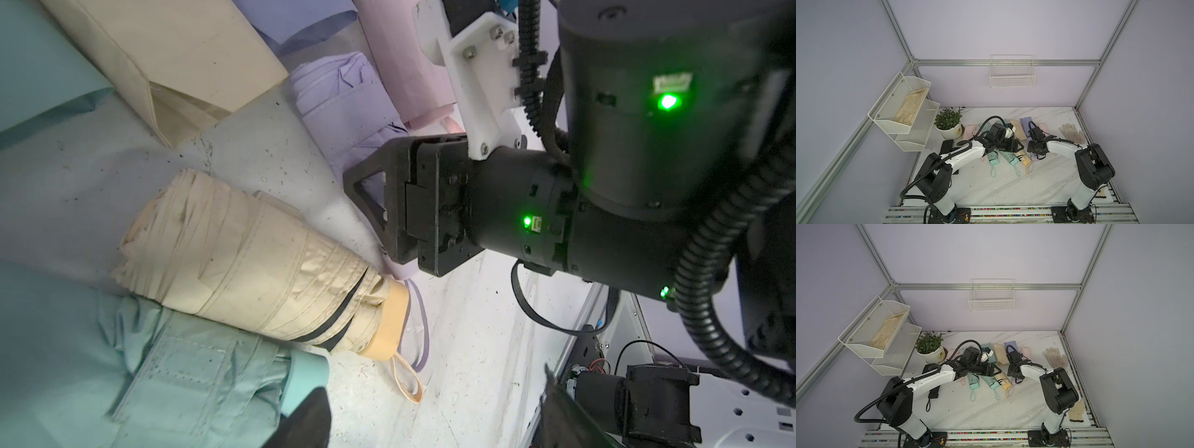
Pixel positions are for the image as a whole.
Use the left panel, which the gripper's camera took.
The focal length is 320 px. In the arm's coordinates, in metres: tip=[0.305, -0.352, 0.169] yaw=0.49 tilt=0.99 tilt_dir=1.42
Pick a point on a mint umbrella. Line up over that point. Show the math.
Mint umbrella: pixel (169, 379)
Spot straight below the gripper: (306, 365)
Offset right in the image ≈ -0.059 m
Offset up in the image ≈ 0.001 m
Image right, in the arm's axes = (cos(yaw), sin(yaw)) = (cos(0.49), sin(0.49)) = (0.882, 0.471)
Image up, in the arm's axes = (-sin(yaw), cos(yaw)) = (-0.471, 0.882)
Move = offset right × image right + offset up × image up = -0.059 × (0.882, 0.471) + 0.001 × (-0.471, 0.882) = (-0.053, -0.027) m
Target = tip + move = (0.305, -0.352) + (-0.053, -0.027) = (0.252, -0.379) m
Length of the move = √((-0.053)² + (-0.027)²) = 0.059 m
Lined up to begin with (within 0.02 m)? 0.059 ≥ 0.02, so no
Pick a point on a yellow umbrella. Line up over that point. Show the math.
Yellow umbrella: pixel (252, 259)
Spot straight below the gripper: (306, 365)
Offset right in the image ≈ -0.036 m
Offset up in the image ≈ 0.049 m
Image right, in the arm's axes = (cos(yaw), sin(yaw)) = (cos(0.49), sin(0.49)) = (0.882, 0.471)
Image up, in the arm's axes = (-sin(yaw), cos(yaw)) = (-0.471, 0.882)
Move = offset right × image right + offset up × image up = -0.036 × (0.882, 0.471) + 0.049 × (-0.471, 0.882) = (-0.055, 0.026) m
Target = tip + move = (0.305, -0.352) + (-0.055, 0.026) = (0.250, -0.326) m
Length of the move = √((-0.055)² + 0.026²) = 0.061 m
Lined up to begin with (within 0.02 m)? 0.061 ≥ 0.02, so no
